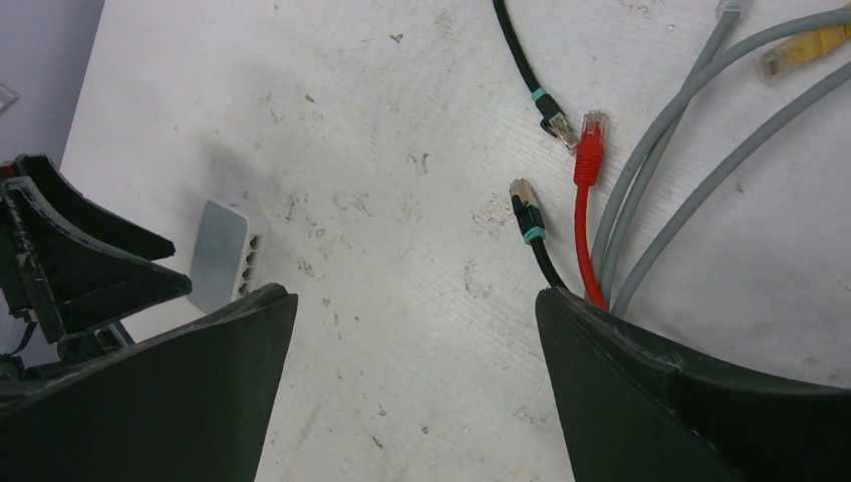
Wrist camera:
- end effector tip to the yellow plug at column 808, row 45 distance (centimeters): 21.3
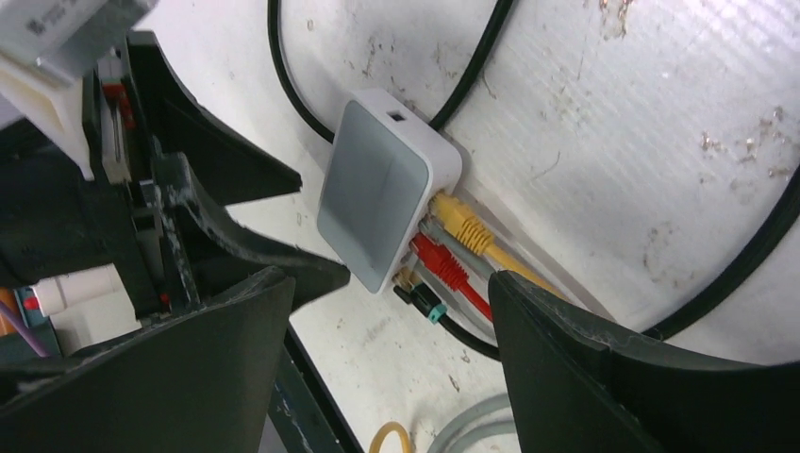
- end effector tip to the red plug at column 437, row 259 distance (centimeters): 6.4
